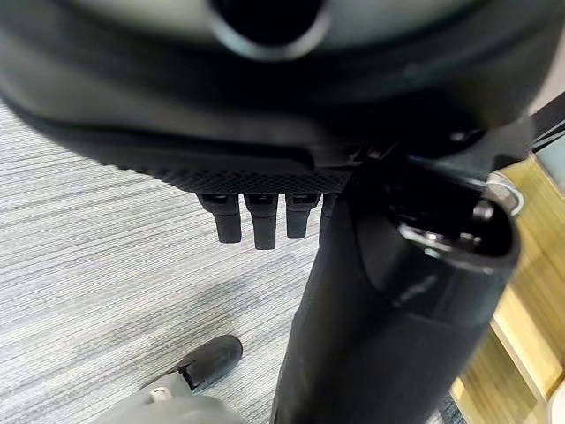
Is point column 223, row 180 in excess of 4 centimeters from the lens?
yes
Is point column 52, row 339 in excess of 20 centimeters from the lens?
yes
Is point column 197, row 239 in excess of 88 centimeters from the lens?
no
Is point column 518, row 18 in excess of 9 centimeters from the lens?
no
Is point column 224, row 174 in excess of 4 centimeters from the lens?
yes
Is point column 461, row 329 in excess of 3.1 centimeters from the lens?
yes
